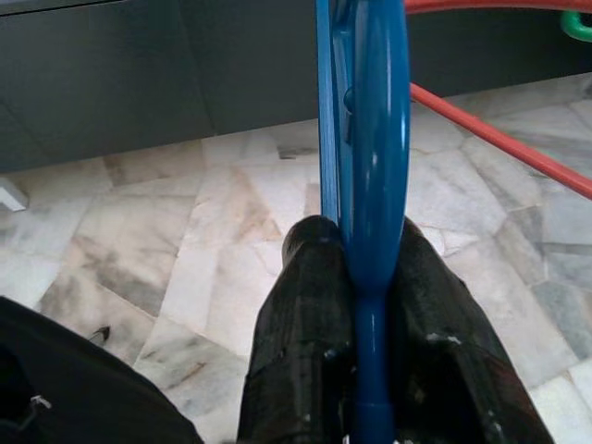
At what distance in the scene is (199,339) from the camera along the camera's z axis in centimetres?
84.1

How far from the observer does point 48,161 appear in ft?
2.85

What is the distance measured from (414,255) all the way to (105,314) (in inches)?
38.13

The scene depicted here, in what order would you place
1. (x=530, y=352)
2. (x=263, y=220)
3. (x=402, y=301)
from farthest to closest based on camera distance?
(x=263, y=220)
(x=530, y=352)
(x=402, y=301)

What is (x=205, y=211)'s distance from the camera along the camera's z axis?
1039mm

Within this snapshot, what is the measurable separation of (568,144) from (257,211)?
0.96 metres

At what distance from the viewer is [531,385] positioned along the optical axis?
2.466 feet

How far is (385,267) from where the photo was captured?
0.06 meters

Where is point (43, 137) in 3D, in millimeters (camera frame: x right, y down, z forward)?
(-570, -180, 829)

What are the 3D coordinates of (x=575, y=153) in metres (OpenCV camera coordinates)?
(0.824, -0.193, 1.109)

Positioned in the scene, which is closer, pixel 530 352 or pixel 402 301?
pixel 402 301

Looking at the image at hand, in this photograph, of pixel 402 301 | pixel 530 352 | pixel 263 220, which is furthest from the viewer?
pixel 263 220

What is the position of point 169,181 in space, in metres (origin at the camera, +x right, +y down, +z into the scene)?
(-0.383, -0.108, 1.107)

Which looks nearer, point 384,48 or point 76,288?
point 384,48

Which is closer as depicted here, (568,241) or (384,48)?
(384,48)

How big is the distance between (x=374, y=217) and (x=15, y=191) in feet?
4.15

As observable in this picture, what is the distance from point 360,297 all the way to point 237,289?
2.840 feet

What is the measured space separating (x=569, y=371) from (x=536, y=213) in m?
0.41

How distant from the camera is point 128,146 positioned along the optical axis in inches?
34.43

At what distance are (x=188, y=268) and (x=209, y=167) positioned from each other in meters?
0.34

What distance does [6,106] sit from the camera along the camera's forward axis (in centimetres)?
76.2

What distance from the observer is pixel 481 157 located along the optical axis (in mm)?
1111

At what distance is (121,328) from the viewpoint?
0.86m
